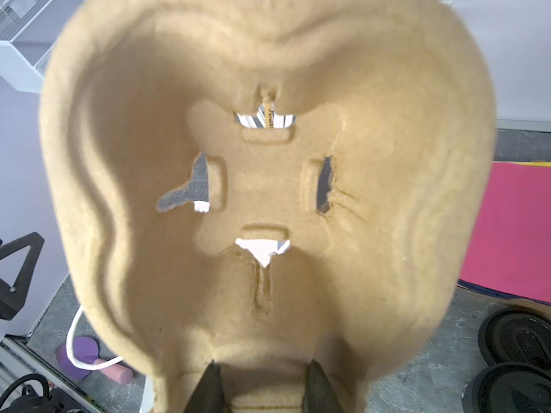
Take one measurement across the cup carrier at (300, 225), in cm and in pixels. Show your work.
Actual size ≈ 10.1 cm
Edge pixels: (58, 225), (473, 225)
Size in pixels = 473 − 58 = 415 px
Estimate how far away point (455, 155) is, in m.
0.064
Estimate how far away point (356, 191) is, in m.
0.092
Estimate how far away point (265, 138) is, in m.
0.096
